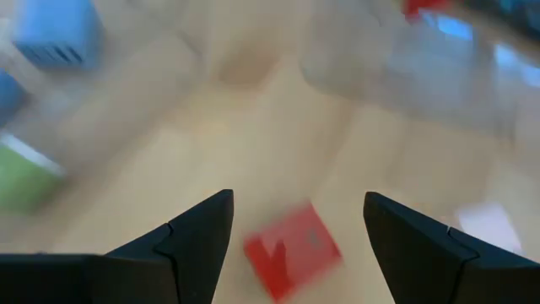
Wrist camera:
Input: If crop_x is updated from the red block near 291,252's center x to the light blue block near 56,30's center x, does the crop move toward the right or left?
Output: Left.
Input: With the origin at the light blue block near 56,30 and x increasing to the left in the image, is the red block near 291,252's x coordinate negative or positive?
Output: Negative.
